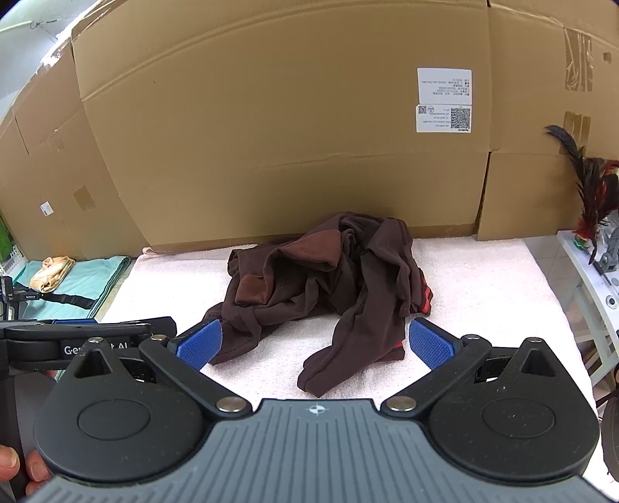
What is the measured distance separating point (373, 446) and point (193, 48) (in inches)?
16.84

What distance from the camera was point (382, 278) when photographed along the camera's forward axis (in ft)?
1.120

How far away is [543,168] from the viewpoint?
304 mm

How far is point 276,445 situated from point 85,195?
0.730m

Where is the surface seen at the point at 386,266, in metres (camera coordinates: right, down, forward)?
(0.087, 0.008, 0.350)

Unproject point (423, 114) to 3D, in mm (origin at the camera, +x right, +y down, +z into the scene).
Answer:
(131, -176, 304)

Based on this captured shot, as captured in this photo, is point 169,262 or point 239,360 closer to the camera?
point 239,360

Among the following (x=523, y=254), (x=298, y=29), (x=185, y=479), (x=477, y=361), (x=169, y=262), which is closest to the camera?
(x=185, y=479)

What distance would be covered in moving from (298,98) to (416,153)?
16.7cm

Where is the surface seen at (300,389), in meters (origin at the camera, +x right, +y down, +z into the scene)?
(-0.017, 0.144, 0.299)

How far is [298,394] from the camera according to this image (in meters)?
0.298

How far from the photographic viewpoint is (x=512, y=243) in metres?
0.391

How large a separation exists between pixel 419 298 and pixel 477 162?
0.654 ft

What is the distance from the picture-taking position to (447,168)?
0.346m

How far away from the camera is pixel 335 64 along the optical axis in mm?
282

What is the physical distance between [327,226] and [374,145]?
12.3 cm

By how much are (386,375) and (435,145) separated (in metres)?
0.290

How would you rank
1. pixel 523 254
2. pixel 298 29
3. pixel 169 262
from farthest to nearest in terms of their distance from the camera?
pixel 169 262 > pixel 523 254 > pixel 298 29

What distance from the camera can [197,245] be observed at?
542mm

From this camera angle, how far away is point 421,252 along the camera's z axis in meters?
0.422

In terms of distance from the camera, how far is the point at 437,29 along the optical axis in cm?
22.7

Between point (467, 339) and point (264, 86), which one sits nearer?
point (467, 339)
